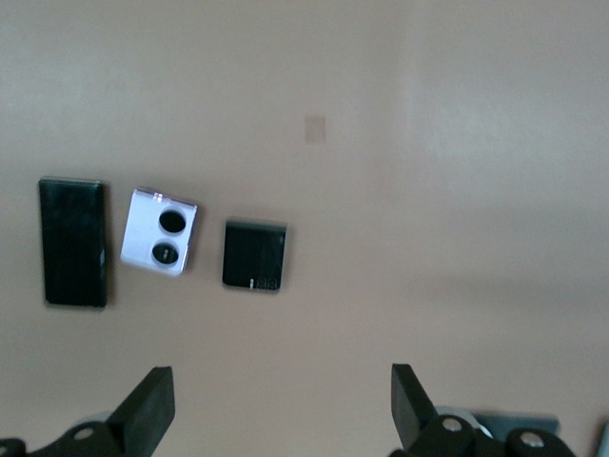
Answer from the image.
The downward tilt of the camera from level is 78 degrees.
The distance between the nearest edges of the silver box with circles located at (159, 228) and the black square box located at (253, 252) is 35 millimetres.
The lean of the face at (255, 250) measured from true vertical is 89 degrees.
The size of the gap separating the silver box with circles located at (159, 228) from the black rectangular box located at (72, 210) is 22 millimetres.
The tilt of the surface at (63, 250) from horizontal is 1 degree.
